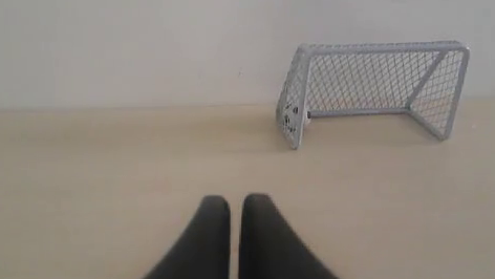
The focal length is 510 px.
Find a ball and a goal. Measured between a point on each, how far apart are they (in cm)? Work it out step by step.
Ball: pixel (293, 115), depth ≈ 61.2 cm
Goal: pixel (375, 87), depth ≈ 69.6 cm
Offset across the image ≈ 12.6 cm
Depth offset = 69.6 - 61.2 = 8.4 cm
Distance = √(offset across the image² + depth offset²) = √(12.6² + 8.4²) = 15.1 cm
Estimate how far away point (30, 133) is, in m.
0.624
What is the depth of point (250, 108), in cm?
70.9
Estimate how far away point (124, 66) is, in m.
0.662
